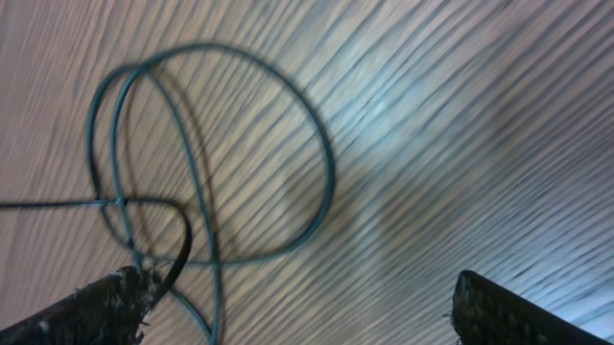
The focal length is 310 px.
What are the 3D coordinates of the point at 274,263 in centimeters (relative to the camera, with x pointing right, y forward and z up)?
(-1.7, 17.6, -5.2)

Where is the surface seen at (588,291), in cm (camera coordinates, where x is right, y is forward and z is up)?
(11.1, 12.1, -4.7)

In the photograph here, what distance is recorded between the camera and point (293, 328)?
17.9cm

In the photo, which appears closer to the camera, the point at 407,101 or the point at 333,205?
the point at 407,101

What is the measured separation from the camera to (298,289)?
0.567 feet

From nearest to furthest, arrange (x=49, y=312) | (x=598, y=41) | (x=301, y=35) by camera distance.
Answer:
(x=49, y=312) → (x=598, y=41) → (x=301, y=35)

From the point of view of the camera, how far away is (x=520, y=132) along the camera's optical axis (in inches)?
4.76

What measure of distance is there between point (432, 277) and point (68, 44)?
26.9 centimetres

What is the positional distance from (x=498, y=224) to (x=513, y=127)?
40 mm

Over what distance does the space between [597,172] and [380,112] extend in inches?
3.27

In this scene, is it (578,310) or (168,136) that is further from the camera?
(168,136)

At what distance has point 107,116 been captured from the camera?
0.209m

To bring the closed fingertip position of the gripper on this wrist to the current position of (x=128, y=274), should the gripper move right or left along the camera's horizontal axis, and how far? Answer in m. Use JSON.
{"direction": "left", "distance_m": 0.048}

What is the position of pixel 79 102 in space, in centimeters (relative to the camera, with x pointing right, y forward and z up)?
(-15.9, 21.8, 4.9)

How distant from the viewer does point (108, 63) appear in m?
0.200

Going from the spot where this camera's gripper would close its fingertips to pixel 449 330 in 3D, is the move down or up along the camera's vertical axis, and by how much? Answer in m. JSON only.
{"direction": "down", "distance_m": 0.040}

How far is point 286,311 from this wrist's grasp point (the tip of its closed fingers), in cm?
9.7

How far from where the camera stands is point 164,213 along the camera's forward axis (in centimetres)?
20.3

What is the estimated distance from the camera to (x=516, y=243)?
128 mm

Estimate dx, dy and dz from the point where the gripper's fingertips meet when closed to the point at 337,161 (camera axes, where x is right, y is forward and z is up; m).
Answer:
(0.016, 0.057, 0.040)

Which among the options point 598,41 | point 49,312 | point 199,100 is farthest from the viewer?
point 199,100

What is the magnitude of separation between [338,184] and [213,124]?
7.9 cm

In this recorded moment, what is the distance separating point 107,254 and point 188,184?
4.09 inches

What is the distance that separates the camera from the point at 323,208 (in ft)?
0.519

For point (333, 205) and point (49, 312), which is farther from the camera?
point (333, 205)

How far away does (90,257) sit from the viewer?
0.243 metres
